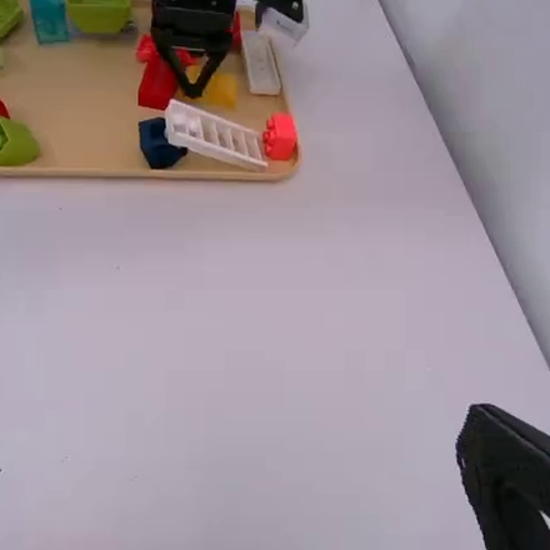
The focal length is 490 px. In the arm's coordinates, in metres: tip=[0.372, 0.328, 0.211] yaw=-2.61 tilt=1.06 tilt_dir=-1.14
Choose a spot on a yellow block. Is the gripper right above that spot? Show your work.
Yellow block: pixel (220, 90)
Spot straight below the gripper: (163, 537)
Gap right in the image ≈ 0.028 m
Gap up in the image ≈ 0.389 m
Image right, in the arm's axes = (cos(yaw), sin(yaw)) = (cos(-2.61), sin(-2.61)) = (-0.862, -0.507)
Image up, in the arm's axes = (-sin(yaw), cos(yaw)) = (0.507, -0.862)
Move = gap right * image right + gap up * image up = 0.028 * (-0.862, -0.507) + 0.389 * (0.507, -0.862) = (0.173, -0.350) m
New position = tip + move = (0.372, 0.328) + (0.173, -0.350) = (0.545, -0.022) m
Length of the move = sqrt(0.173^2 + (-0.350)^2) = 0.390 m
Lined up (within 0.02 m)? 0.390 >= 0.02, so no
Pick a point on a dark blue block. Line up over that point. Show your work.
Dark blue block: pixel (163, 155)
Spot straight below the gripper: (163, 537)
Gap right in the image ≈ -0.023 m
Gap up in the image ≈ 0.288 m
Image right, in the arm's axes = (cos(yaw), sin(yaw)) = (cos(-2.61), sin(-2.61)) = (-0.862, -0.507)
Image up, in the arm's axes = (-sin(yaw), cos(yaw)) = (0.507, -0.862)
Move = gap right * image right + gap up * image up = -0.023 * (-0.862, -0.507) + 0.288 * (0.507, -0.862) = (0.166, -0.237) m
New position = tip + move = (0.372, 0.328) + (0.166, -0.237) = (0.538, 0.091) m
Length of the move = sqrt(0.166^2 + (-0.237)^2) = 0.289 m
Lined up already (within 0.02 m)? 0.289 >= 0.02, so no
